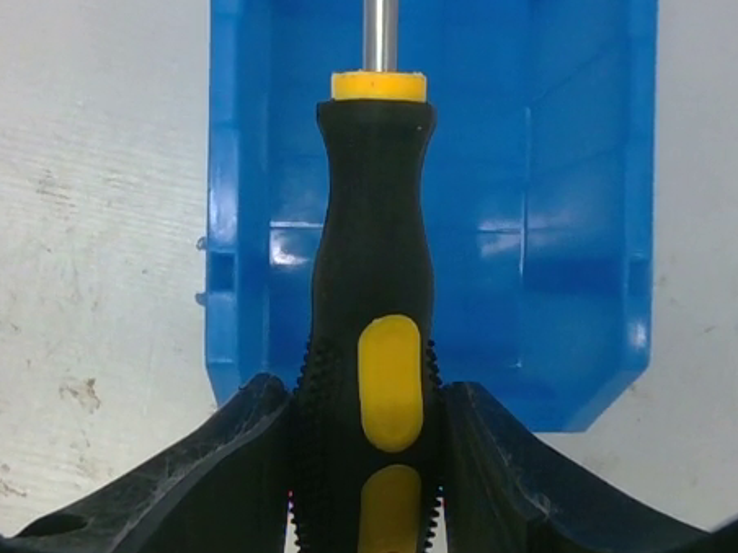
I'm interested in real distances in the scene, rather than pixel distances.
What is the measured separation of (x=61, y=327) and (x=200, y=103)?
0.124 metres

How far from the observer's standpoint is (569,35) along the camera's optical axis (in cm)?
30.0

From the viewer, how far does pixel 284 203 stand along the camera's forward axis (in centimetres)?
34.0

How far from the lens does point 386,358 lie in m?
0.121

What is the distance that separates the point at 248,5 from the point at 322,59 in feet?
0.295

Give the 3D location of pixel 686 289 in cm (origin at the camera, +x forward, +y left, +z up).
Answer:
(36.0, -16.3, -0.7)

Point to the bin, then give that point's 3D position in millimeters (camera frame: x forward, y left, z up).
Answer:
(583,175), at (282, -86, 40)

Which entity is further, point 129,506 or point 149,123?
point 149,123

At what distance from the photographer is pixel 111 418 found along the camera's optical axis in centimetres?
33.6

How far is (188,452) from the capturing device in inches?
3.88

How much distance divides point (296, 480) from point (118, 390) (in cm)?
23.5

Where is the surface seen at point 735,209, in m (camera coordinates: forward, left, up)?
(0.361, -0.189, 0.034)

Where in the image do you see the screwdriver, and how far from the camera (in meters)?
(374, 224), 0.122 meters

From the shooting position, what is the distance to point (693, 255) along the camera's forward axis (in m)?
0.360

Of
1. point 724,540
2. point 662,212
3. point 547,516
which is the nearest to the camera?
point 724,540

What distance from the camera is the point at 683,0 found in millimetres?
358

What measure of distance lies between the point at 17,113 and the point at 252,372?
0.179m

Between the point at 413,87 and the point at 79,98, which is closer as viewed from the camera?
the point at 413,87

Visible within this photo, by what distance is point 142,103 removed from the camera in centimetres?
33.6
